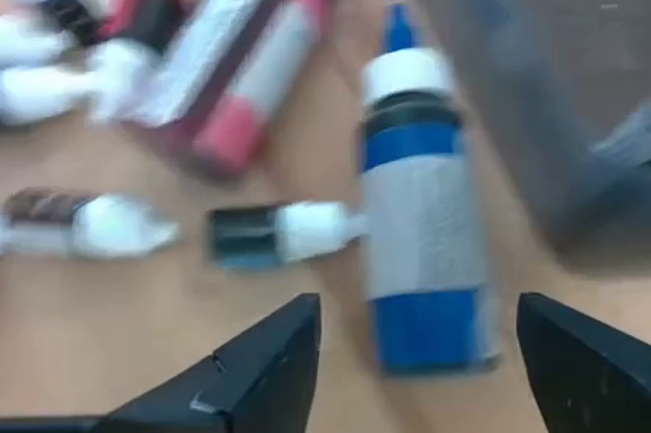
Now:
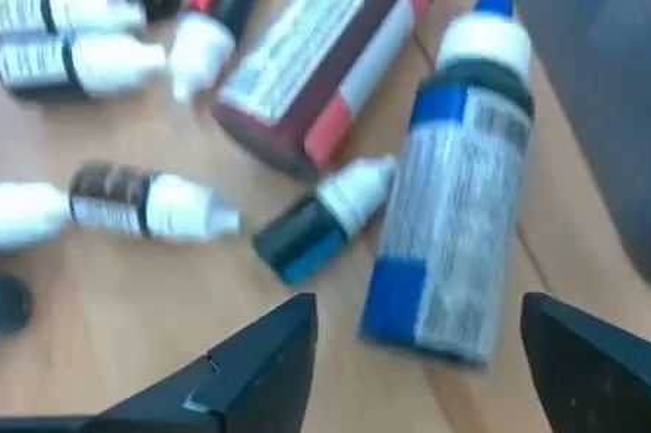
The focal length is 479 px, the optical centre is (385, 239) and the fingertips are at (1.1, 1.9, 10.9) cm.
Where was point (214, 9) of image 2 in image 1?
[132, 30]
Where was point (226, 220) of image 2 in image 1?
[159, 233]
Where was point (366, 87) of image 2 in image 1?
[277, 95]
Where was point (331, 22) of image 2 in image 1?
[229, 34]
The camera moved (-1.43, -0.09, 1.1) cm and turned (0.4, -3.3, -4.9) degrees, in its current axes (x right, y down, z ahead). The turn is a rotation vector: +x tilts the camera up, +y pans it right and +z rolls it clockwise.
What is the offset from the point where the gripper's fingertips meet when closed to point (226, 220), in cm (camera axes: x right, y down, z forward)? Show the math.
Same point in image 1: (159, 233)
Lens distortion: small
With the camera's turn undone = (159, 233) rotated by (-0.4, 3.3, 4.9) degrees = (193, 219)
Parallax in x = 193 − 226 = -33 px
Pixels from centre = 193 − 385 = -192 px
Depth = (focal length × move right − pixels from centre × move ahead) / parallax = (479 × (-1.43) − (-192) × 1.1) / (-33) = (-684.97 − (-211.2)) / (-33) = -473.77 / (-33) = 14.4 cm
Right of the camera = (x − centre x) × depth / focal length = (226 − 385) × 14.4 / 479 = -4.8 cm
Down from the camera = (y − centre y) × depth / focal length = (220 − 239) × 14.4 / 479 = -0.6 cm
Offset = (right, down, depth) − fingertips = (-4.8, -0.6, 14.4) − (1.1, 1.9, 10.9) = (-5.9, -2.5, 3.5) cm
Between the fingers? no
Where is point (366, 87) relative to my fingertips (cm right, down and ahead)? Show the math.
Same point in image 1: (277, 95)
Lens distortion: small
With the camera's turn undone = (277, 95) rotated by (-0.4, 3.3, 4.9) degrees = (318, 93)
Parallax in x = 318 − 366 = -48 px
Pixels from centre = 318 − 385 = -67 px
Depth = (focal length × move right − pixels from centre × move ahead) / parallax = (479 × (-1.43) − (-67) × 1.1) / (-48) = (-684.97 − (-73.7)) / (-48) = -611.27 / (-48) = 12.7 cm
Right of the camera = (x − centre x) × depth / focal length = (366 − 385) × 12.7 / 479 = -0.5 cm
Down from the camera = (y − centre y) × depth / focal length = (87 − 239) × 12.7 / 479 = -4.0 cm
Offset = (right, down, depth) − fingertips = (-0.5, -4.0, 12.7) − (1.1, 1.9, 10.9) = (-1.6, -5.9, 1.8) cm
Between the fingers? no
